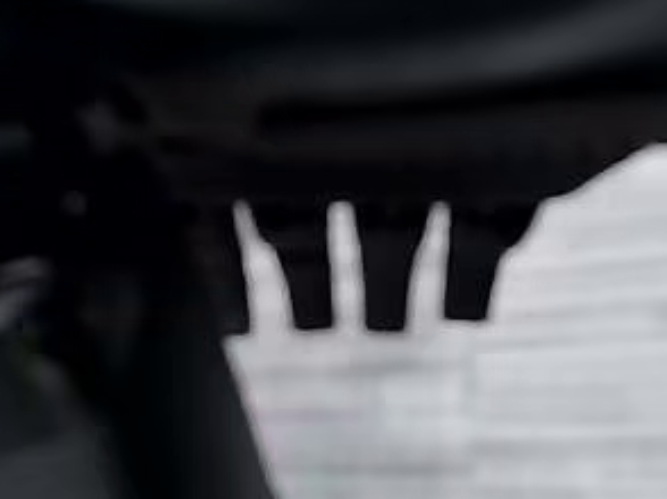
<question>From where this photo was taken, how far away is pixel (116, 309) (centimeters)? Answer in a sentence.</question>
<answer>Looking through the camera, pixel (116, 309) is about 6.6 centimeters away.</answer>
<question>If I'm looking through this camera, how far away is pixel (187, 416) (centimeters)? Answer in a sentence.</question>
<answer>Relative to the camera, pixel (187, 416) sits at a depth of 6.8 centimeters.</answer>
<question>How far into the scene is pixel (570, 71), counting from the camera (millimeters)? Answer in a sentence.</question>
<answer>Looking through the camera, pixel (570, 71) is about 60 millimeters away.</answer>
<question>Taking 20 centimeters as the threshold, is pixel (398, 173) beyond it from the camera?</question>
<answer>no</answer>
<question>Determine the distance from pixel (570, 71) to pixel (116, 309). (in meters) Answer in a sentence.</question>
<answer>The distance of pixel (570, 71) from pixel (116, 309) is about 0.046 meters.</answer>
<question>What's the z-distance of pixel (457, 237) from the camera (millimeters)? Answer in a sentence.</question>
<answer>The distance between the lens and pixel (457, 237) is 103 millimeters.</answer>
